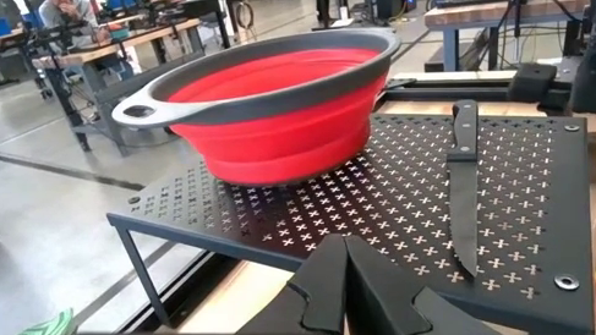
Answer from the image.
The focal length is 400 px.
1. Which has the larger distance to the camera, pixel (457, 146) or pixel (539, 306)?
Pixel (457, 146).
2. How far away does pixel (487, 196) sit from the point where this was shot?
23.9 cm.
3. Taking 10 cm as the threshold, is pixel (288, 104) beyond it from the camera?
Yes.
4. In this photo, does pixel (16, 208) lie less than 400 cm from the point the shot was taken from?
Yes.
